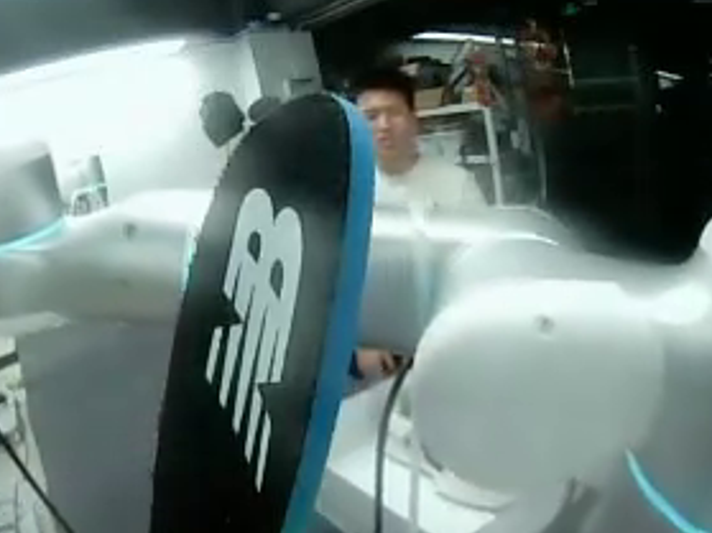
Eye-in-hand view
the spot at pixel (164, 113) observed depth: 15 feet
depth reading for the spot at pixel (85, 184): 5 feet
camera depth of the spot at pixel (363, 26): 16 feet
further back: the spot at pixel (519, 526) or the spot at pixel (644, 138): the spot at pixel (644, 138)
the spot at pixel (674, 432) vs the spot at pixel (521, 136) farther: the spot at pixel (521, 136)
